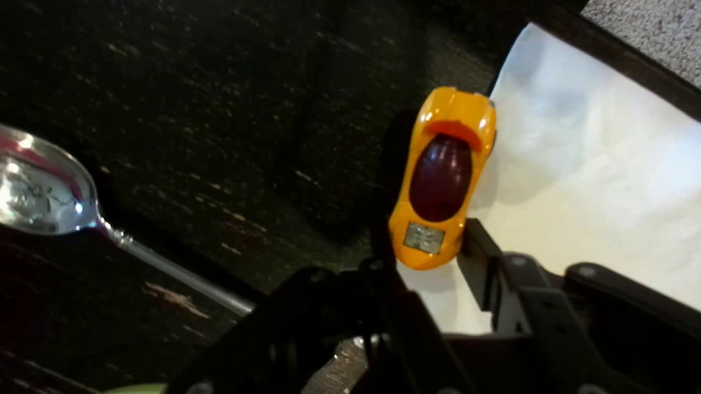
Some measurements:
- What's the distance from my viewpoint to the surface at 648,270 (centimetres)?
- around 19.1 cm
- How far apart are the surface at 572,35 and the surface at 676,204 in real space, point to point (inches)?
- around 3.6 in
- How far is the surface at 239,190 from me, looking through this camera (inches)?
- around 7.1 in
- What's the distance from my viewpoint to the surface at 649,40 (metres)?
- around 0.172 m
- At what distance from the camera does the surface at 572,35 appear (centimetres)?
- around 17.1 cm
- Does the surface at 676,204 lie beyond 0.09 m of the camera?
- yes
